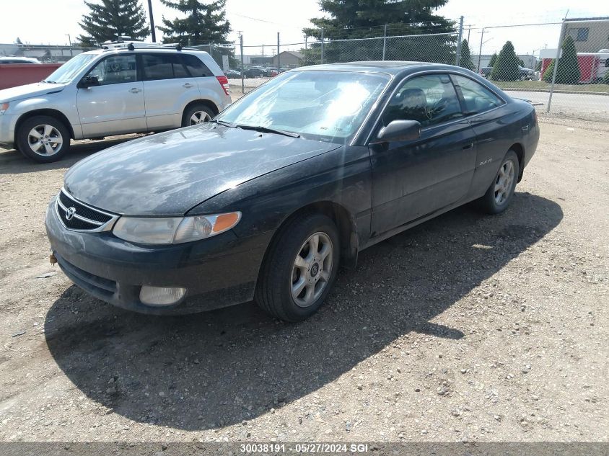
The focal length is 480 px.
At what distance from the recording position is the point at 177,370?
277 centimetres

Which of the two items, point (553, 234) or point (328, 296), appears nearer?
point (328, 296)

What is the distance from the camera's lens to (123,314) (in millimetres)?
3331

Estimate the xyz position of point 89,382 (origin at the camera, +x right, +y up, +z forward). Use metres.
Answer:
(-1.20, -0.86, 2.66)

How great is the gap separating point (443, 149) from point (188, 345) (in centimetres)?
261

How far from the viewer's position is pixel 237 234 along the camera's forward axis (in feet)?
8.82

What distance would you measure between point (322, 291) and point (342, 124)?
1.24 m

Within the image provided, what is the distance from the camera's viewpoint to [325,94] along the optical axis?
3.92 metres

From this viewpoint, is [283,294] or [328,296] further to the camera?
[328,296]

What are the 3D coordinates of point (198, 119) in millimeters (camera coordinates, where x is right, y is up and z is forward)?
(-2107, 2158, 9447)

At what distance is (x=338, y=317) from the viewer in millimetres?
3334

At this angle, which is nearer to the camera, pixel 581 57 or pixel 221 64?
pixel 221 64

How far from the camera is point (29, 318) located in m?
3.28

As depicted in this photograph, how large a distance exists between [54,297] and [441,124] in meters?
3.43

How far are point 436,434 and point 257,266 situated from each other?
131cm

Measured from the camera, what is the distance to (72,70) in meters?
8.43

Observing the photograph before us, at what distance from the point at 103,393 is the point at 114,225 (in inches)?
36.3

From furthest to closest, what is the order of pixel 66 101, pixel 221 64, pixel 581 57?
1. pixel 581 57
2. pixel 221 64
3. pixel 66 101

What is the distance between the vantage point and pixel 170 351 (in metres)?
2.94

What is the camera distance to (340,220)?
3.40m

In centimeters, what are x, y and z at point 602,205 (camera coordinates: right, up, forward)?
(359, 27, 575)

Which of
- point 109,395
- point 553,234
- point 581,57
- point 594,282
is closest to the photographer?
point 109,395

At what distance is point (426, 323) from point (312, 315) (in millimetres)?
777
